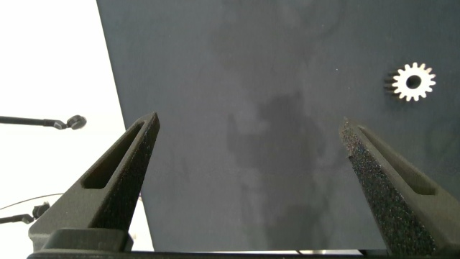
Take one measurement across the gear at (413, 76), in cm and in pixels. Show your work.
True size ≈ 4.0 cm
Endpoints: (413, 62), (413, 98)
Apparent size = 98 - 62 = 36 px
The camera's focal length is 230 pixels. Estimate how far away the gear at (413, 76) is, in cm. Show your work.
Depth = focal length · true size / apparent size = 230 · 4.0 / 36 = 25.6 cm
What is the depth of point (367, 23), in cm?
28.4
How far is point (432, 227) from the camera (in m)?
0.066
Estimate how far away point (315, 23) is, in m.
0.297
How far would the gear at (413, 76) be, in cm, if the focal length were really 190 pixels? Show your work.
Depth = focal length · true size / apparent size = 190 · 4.0 / 36 = 21.1 cm
